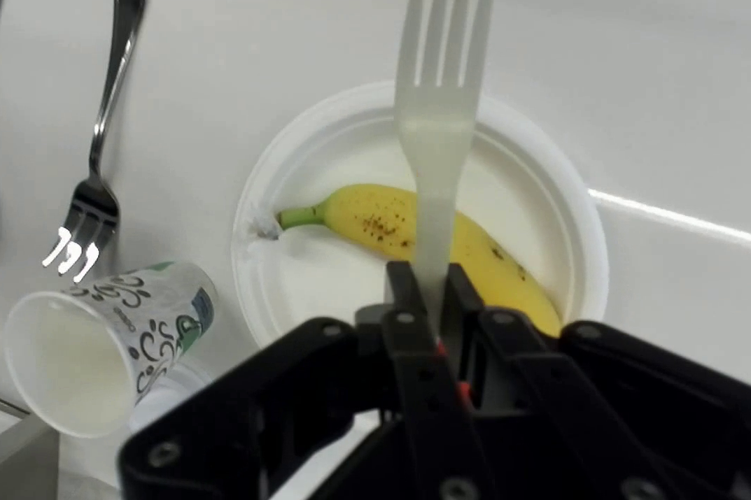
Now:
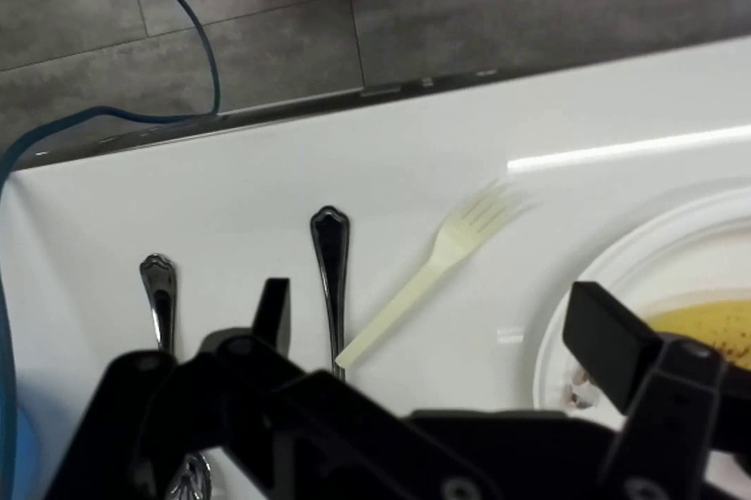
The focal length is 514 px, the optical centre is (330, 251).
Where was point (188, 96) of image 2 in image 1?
out of view
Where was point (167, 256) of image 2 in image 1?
out of view
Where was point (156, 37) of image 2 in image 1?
out of view
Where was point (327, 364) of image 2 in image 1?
[103, 132]
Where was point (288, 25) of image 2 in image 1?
out of view
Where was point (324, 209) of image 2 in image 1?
out of view
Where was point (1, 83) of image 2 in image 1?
out of view
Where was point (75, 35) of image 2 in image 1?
out of view
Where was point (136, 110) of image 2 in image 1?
out of view
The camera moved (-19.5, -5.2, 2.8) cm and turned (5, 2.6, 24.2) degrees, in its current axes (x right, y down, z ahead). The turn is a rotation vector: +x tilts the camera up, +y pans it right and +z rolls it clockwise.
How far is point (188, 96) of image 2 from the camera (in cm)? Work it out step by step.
In image 1: out of view, so can't triangulate
Estimated depth ≈ 120.6 cm
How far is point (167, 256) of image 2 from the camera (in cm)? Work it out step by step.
In image 1: out of view, so can't triangulate
Estimated depth ≈ 33.9 cm
